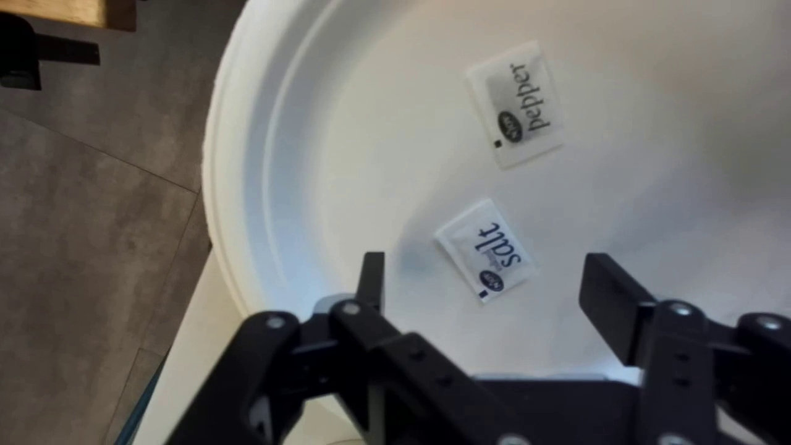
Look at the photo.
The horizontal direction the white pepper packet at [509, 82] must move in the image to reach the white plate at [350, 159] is left.
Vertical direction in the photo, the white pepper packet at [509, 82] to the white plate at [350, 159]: down.
